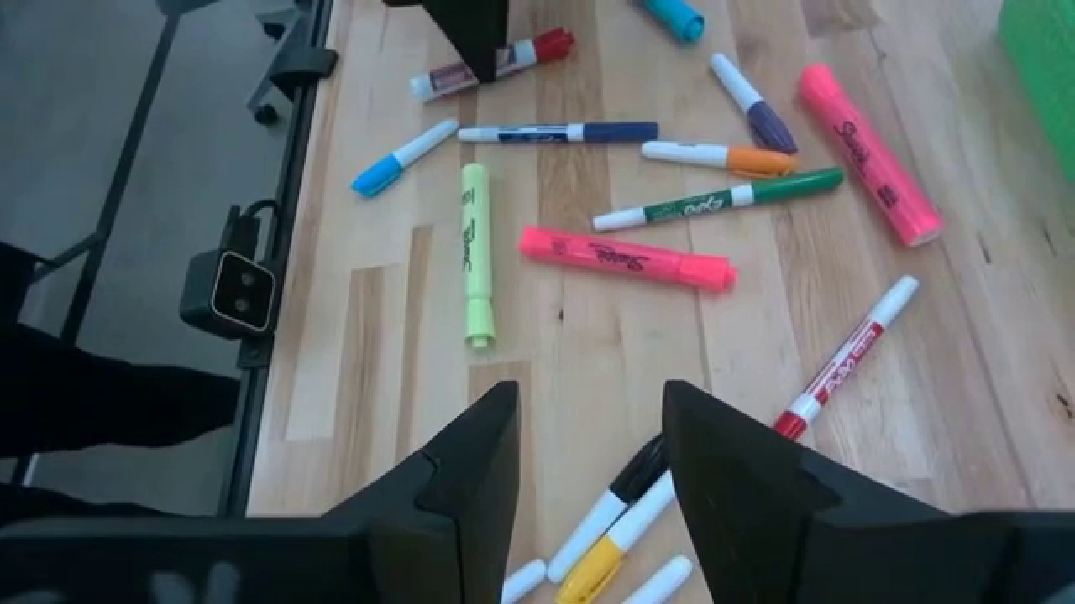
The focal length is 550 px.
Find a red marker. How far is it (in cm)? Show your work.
Location: (555, 245)
Edges: (522, 241), (734, 276)
Size in the image = sqrt((734 - 522)^2 + (276 - 241)^2) = 215 px
Real size ≈ 12.0 cm
Depth = focal length * real size / size in the image = 550 * 12.0 / 215 = 30.7 cm
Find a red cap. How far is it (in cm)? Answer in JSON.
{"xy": [555, 42], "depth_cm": 38.0}
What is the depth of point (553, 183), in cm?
34.9
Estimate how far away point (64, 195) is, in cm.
182.6
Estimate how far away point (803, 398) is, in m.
0.257
